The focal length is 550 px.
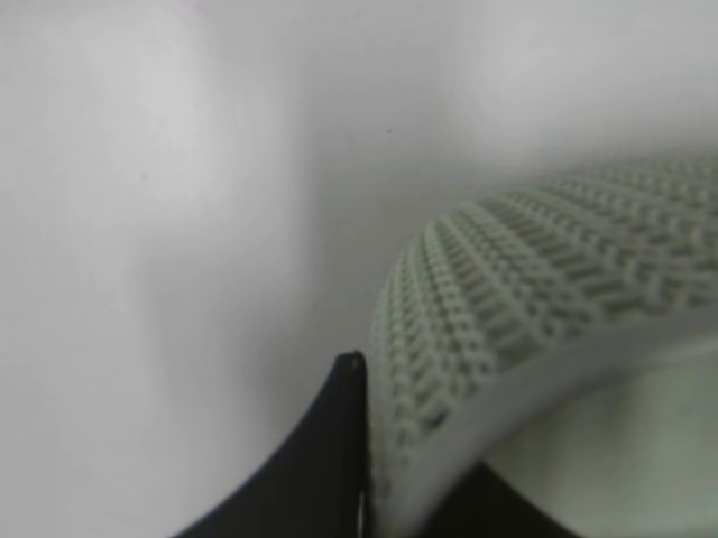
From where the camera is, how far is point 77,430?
0.196 metres

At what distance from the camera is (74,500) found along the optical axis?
205 millimetres

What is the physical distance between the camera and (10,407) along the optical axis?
0.190 m

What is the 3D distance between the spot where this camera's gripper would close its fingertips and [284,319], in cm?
7.7

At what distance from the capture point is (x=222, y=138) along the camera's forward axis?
169 millimetres

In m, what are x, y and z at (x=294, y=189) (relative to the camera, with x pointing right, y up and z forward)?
(-0.021, 0.020, 0.177)

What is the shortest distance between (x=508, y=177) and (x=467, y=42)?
4.5 centimetres

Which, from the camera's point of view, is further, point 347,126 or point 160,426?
point 160,426

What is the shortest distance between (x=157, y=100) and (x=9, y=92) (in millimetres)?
41

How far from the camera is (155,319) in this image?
0.610 ft

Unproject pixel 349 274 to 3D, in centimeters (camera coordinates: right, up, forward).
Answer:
(-0.3, -0.8, 18.9)

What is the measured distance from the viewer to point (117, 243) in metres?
0.176

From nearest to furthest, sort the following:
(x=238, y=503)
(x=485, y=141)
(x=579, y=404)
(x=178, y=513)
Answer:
1. (x=238, y=503)
2. (x=579, y=404)
3. (x=485, y=141)
4. (x=178, y=513)

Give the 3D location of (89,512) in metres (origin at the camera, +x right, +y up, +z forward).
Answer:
(-0.101, -0.098, 0.207)

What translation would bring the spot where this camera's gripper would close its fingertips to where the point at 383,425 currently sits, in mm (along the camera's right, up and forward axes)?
(2, 4, -31)

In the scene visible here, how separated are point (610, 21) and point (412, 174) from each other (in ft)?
0.249

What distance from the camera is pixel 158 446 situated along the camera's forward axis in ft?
0.663

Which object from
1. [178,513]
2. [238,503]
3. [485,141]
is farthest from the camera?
[178,513]

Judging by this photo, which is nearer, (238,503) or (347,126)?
(238,503)

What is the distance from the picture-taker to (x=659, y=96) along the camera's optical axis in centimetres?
18.0

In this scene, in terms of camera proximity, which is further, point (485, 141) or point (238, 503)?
point (485, 141)

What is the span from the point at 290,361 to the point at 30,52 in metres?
0.124

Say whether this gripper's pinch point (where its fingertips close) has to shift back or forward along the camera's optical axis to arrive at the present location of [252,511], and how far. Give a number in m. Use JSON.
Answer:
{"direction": "back", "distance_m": 0.055}

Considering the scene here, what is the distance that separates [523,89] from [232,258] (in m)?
0.108

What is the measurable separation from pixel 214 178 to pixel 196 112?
2.0cm

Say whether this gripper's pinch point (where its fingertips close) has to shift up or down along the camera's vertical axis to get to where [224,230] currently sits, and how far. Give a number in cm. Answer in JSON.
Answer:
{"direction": "up", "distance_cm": 3.8}

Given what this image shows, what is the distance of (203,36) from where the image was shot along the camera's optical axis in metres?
0.160
